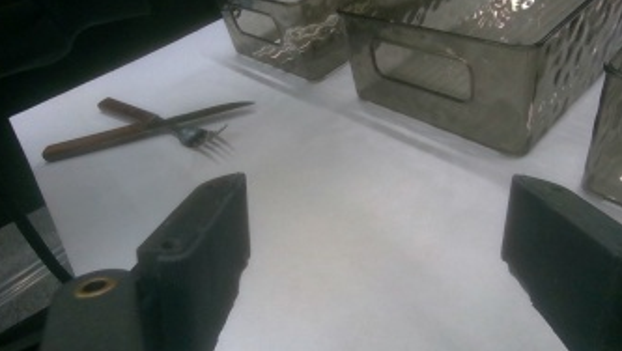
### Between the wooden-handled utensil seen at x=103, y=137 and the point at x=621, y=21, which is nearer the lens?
the point at x=621, y=21

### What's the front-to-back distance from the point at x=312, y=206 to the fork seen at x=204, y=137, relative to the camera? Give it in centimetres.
9.5 centimeters

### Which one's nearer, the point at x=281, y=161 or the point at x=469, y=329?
the point at x=469, y=329

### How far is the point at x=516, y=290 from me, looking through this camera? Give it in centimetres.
18.7 centimeters

